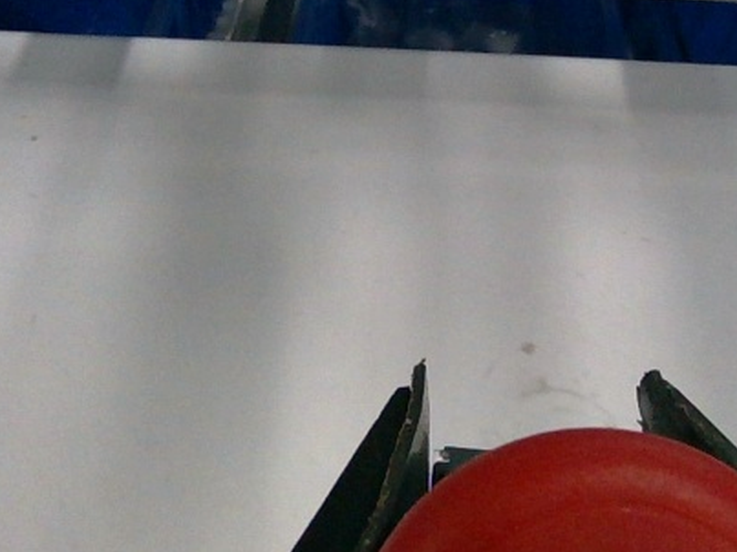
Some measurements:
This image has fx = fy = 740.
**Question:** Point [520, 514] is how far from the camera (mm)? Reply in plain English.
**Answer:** The z-distance from the camera to point [520, 514] is 62 mm.

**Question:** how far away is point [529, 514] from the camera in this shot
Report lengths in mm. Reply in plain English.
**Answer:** Looking through the camera, point [529, 514] is about 62 mm away.

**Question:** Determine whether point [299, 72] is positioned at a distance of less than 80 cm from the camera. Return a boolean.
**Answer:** true

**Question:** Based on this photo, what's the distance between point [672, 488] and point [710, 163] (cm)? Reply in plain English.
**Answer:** Between point [672, 488] and point [710, 163], the distance is 33.6 cm.

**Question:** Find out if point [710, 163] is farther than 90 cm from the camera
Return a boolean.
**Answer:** false

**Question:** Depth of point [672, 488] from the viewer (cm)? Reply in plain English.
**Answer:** In this image, the depth of point [672, 488] is roughly 6.1 cm.

